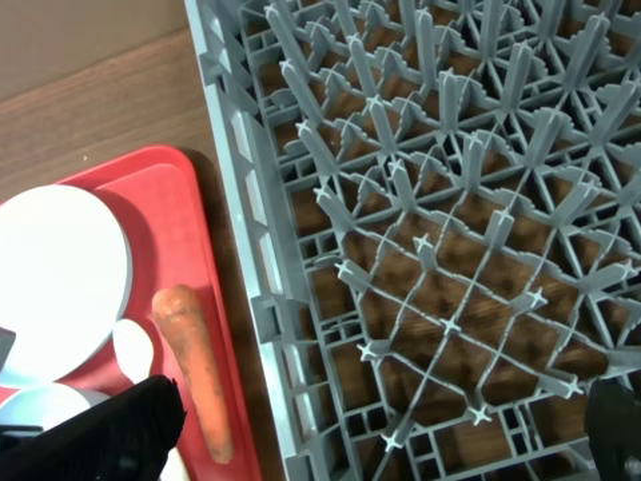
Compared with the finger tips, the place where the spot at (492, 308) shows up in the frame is higher.
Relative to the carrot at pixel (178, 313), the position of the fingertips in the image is lower.
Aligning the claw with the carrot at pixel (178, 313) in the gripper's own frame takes 16.2 centimetres left and 12.5 centimetres down.
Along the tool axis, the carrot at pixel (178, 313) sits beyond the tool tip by 21.5 centimetres.
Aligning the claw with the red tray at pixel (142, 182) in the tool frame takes 23.2 centimetres left and 5.1 centimetres down.
